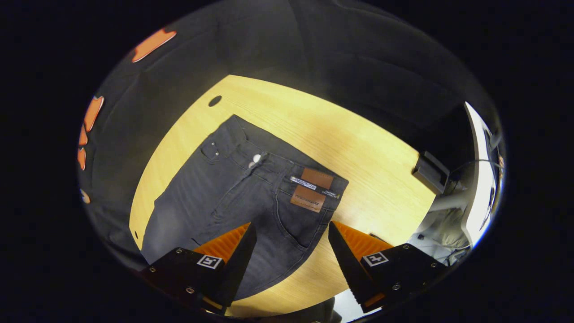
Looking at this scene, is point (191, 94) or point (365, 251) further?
point (191, 94)

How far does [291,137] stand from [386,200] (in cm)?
20.5

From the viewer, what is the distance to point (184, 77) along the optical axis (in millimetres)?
327

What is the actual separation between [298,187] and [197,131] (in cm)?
35.5

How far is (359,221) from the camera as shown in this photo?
0.178 metres

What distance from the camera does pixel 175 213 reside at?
250 mm

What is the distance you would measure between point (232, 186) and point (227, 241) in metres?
0.153

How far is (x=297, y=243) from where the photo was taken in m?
0.183

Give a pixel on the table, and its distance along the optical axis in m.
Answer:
(372, 148), 0.212 m

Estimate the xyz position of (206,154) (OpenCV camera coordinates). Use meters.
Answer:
(-0.189, -0.029, 0.292)

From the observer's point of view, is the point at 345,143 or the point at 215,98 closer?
the point at 345,143

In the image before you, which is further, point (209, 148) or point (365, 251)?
point (209, 148)

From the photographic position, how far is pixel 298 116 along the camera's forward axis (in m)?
0.275

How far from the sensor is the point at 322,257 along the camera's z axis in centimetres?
17.2

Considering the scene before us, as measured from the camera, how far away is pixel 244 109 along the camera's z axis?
1.110 ft

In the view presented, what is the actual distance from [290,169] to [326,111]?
151 mm

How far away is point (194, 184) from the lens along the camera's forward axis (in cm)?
26.8

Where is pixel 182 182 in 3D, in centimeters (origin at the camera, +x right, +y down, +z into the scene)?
(-26.0, 5.0, 28.4)
